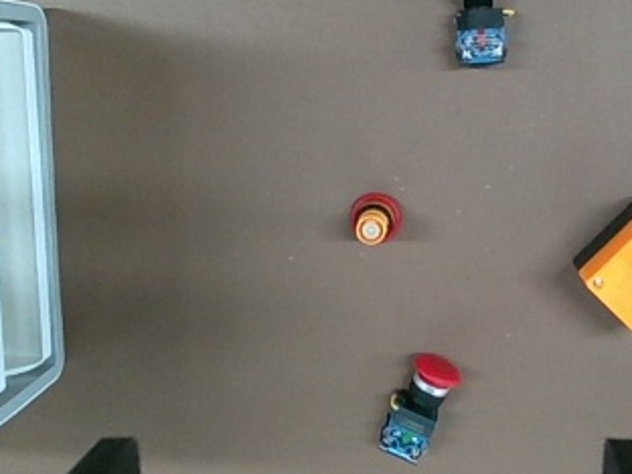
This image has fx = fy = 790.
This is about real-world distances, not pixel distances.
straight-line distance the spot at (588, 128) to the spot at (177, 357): 36.5cm
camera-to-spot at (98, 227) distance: 63.4cm
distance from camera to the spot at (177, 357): 64.8cm
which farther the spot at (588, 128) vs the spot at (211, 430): the spot at (211, 430)
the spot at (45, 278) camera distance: 62.6cm
